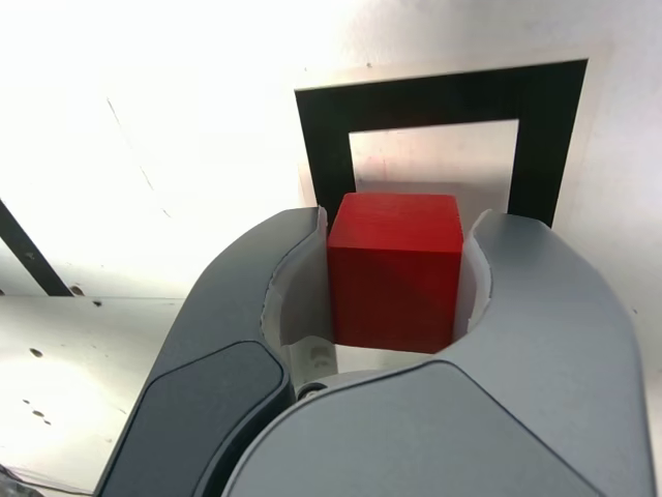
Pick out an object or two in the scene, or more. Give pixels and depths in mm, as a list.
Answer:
- cube [394, 270]: 115 mm

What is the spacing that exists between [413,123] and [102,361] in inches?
11.07

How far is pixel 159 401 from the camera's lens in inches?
2.67

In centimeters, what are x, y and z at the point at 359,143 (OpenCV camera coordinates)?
(1.2, -4.1, 15.8)

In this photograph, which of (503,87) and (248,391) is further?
(503,87)

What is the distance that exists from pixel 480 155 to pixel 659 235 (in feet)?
0.267

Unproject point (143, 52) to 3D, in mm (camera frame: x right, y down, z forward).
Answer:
(-69, -74, 150)

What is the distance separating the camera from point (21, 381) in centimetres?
34.5

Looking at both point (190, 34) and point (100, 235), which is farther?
point (100, 235)

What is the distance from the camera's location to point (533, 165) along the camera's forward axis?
5.98 inches

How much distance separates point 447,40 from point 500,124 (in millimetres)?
36

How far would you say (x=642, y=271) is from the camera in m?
0.172

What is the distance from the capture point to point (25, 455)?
46.1 centimetres

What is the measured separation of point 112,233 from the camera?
0.212 metres

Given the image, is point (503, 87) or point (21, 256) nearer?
point (503, 87)

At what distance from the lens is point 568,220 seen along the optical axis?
16.3 cm

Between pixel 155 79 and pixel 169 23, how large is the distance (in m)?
0.022

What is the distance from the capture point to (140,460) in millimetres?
60
